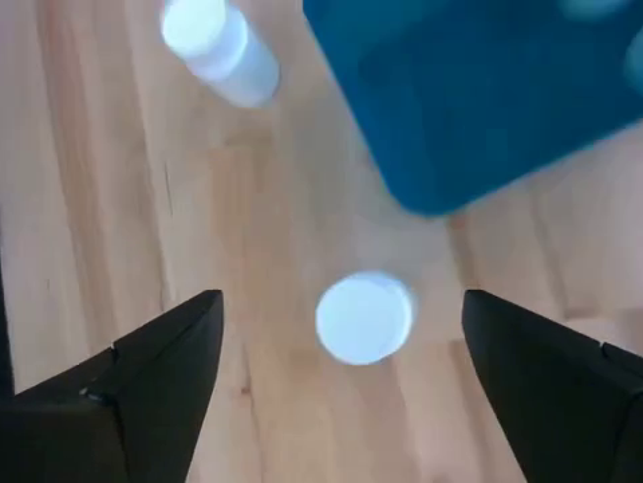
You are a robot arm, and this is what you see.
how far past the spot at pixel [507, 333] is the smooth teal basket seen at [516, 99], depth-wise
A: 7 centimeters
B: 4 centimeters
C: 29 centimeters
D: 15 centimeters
D

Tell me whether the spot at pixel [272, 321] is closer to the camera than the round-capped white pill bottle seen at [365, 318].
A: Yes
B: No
B

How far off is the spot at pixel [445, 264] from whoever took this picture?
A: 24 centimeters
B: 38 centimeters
A

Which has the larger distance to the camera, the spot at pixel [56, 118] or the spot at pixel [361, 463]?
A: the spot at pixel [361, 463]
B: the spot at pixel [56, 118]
B

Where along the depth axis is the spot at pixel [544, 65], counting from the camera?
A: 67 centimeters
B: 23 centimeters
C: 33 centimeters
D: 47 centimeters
B

